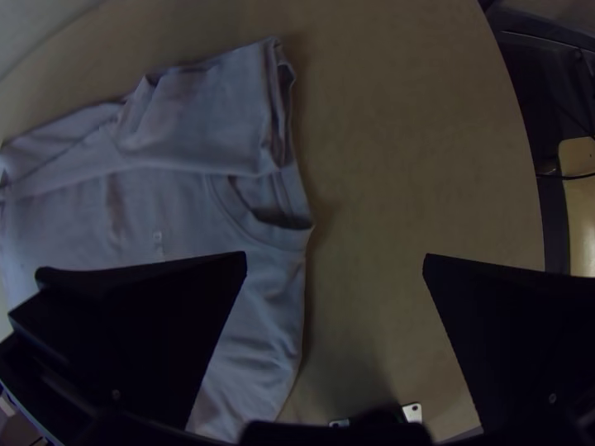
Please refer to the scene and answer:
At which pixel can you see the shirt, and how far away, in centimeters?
[189,133], 27.2 centimeters

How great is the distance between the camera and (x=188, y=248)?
0.288 meters

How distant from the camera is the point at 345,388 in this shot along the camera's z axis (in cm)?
28.7

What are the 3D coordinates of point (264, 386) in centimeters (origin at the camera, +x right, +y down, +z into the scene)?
(-4.4, 19.1, 29.0)

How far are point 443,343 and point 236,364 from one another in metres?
0.236

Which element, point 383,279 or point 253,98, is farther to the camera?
point 383,279

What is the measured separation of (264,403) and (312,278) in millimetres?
174

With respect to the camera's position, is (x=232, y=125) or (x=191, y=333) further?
(x=232, y=125)

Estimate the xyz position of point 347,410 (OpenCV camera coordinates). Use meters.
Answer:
(0.051, 0.233, 0.289)

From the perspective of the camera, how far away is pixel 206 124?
0.270m

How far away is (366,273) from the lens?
0.279 m

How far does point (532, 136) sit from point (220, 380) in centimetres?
168.5

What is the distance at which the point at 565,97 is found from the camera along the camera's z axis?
104.1 centimetres

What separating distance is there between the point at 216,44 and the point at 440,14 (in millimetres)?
288

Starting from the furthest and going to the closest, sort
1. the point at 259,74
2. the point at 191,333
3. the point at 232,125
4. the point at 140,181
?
the point at 140,181 > the point at 232,125 > the point at 259,74 > the point at 191,333

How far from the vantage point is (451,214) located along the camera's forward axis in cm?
27.1

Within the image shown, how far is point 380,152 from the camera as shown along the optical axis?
0.273 metres

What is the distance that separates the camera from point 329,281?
0.924ft
